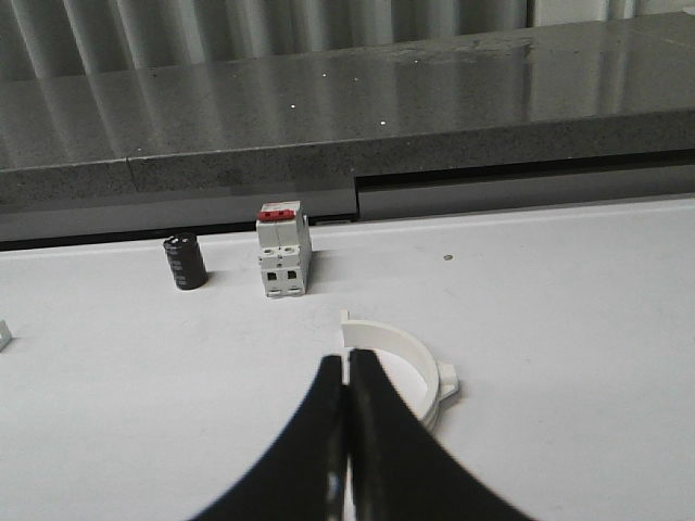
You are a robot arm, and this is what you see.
Along the viewing direction, how far away is the black cylinder? ~48.8 cm
the black cylinder, width ~3.0 cm
Depth reading at the breaker? ~45.9 cm
Along whichever side is longest, how long is the black cylinder? ~5.2 cm
In three-dimensional space, how far apart are the black cylinder at pixel (186, 262) and the breaker at pixel (283, 250)? ~9.7 cm
